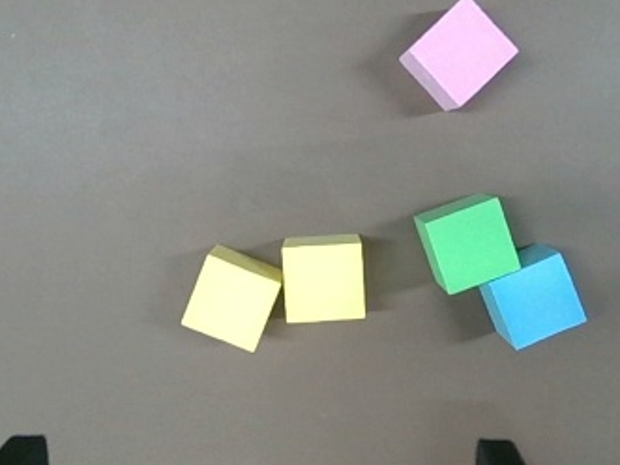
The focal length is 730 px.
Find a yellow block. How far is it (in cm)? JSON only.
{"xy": [321, 265], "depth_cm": 57.0}
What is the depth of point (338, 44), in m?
0.615
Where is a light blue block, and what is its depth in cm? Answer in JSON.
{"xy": [532, 302], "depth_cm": 57.2}
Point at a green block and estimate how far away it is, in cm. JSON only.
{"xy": [471, 250], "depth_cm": 56.8}
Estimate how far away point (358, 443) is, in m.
0.644
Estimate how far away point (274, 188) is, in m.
0.626
